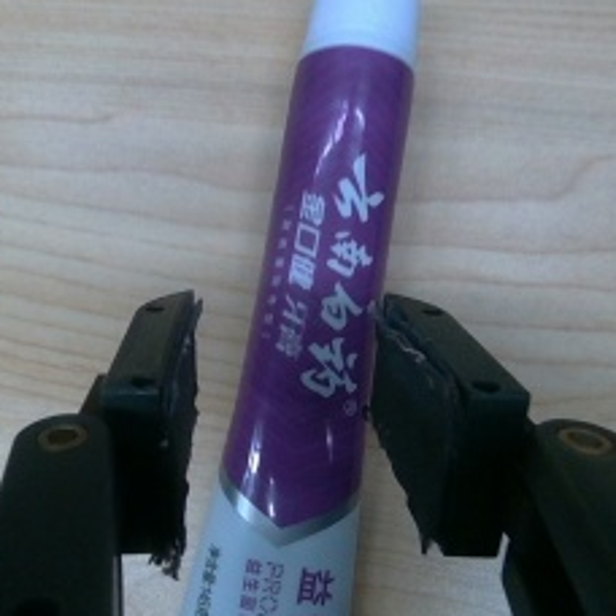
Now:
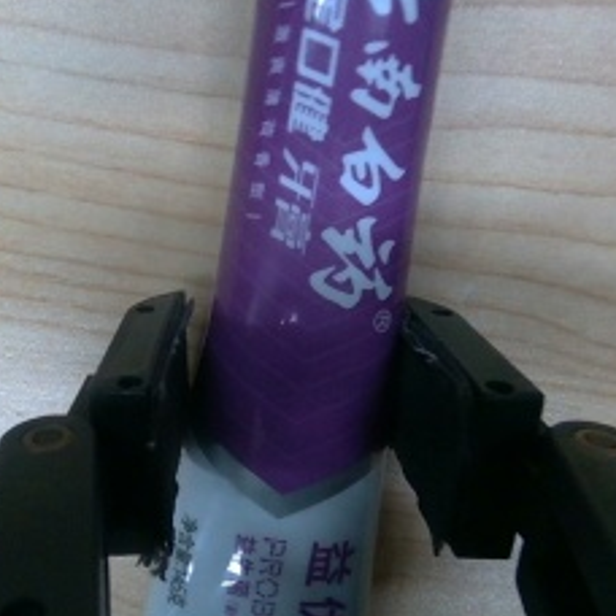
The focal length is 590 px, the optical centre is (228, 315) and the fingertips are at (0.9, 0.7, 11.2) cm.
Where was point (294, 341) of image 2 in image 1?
[289, 417]
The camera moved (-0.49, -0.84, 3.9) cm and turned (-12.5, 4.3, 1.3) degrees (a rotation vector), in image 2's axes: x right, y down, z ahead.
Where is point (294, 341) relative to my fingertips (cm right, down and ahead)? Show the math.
Same point in image 1: (289, 417)
Lens distortion: small
Corrected for the turn = (289, 417) rotated by (12.5, -4.3, -1.3) degrees = (245, 286)
Parallax in y = 286 - 341 = -55 px
Pixels from centre = 286 - 315 = -29 px
Depth = (focal length * move down - pixels from centre * move ahead) / parallax = (590 * (-0.84) - (-29) * 3.9) / (-55) = (-495.6 - (-113.1)) / (-55) = -382.5 / (-55) = 7.0 cm
Right of the camera = (x - centre x) * depth / focal length = (294 - 228) * 7.0 / 590 = 0.8 cm
Down from the camera = (y - centre y) * depth / focal length = (341 - 315) * 7.0 / 590 = 0.3 cm
From the fingertips = (right, down, depth) - fingertips = (0.8, 0.3, 7.0) - (0.9, 0.7, 11.2) = (-0.1, -0.4, -4.2) cm
Between the fingers? maybe
